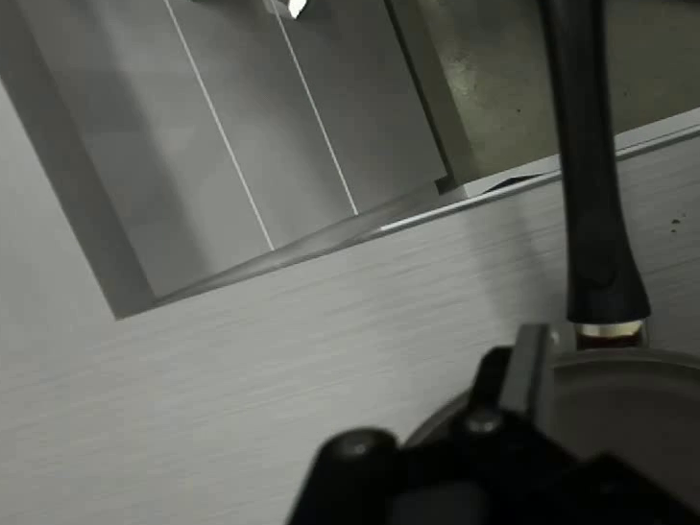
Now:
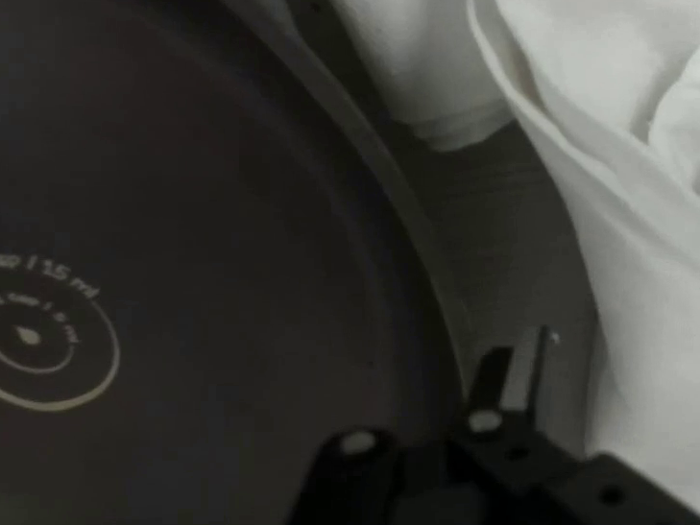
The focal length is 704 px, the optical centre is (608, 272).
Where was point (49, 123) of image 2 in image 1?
[669, 459]
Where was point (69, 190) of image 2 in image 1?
[672, 489]
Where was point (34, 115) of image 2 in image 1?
[663, 456]
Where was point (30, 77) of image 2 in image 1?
[665, 439]
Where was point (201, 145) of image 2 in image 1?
out of view
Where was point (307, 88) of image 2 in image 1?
out of view
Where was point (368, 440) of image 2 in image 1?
on the gripper
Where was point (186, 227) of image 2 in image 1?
out of view
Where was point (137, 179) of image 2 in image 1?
out of view
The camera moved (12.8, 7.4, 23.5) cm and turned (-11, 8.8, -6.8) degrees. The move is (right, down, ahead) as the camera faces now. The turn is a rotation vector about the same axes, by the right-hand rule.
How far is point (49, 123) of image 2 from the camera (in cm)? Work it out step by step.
Same point in image 1: (669, 459)
Lens distortion: small
With the camera's turn undone = (669, 459) rotated by (11, -8.8, 6.8) degrees = (546, 319)
Disparity in x = 546 - 49 = 497 px
Pixels from centre = 546 - 608 = -62 px
Depth = (focal length · move right - pixels from centre · move ahead) / disparity = (704 · 12.8 - (-62) · 23.5) / 497 = (9011.2 - (-1457)) / 497 = 10468.2 / 497 = 21.1 cm
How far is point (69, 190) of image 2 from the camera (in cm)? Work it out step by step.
Same point in image 1: (672, 489)
Lens distortion: small
With the camera's turn undone = (672, 489) rotated by (11, -8.8, 6.8) degrees = (546, 347)
Disparity in x = 546 - 69 = 477 px
Pixels from centre = 546 - 608 = -62 px
Depth = (focal length · move right - pixels from centre · move ahead) / disparity = (704 · 12.8 - (-62) · 23.5) / 477 = (9011.2 - (-1457)) / 477 = 10468.2 / 477 = 21.9 cm
